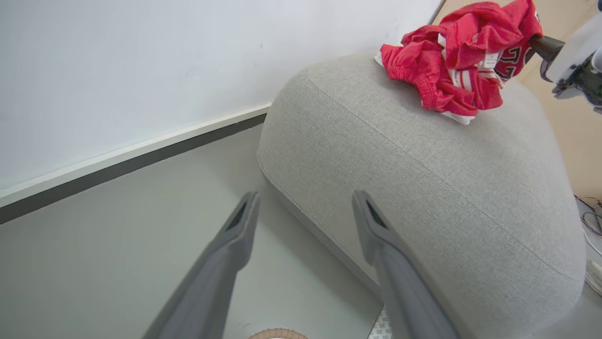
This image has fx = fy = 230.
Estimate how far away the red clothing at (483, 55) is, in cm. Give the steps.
Physical span: about 17.8 cm
Opposite edges: (416, 88), (541, 28)
Apparent span = sqrt((541 - 416)^2 + (88 - 28)^2) = 139 px
Distance = focal length * physical span / apparent span = 230 * 17.8 / 139 = 29.5 cm
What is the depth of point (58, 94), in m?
0.334
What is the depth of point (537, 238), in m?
0.283
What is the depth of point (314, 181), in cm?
40.8
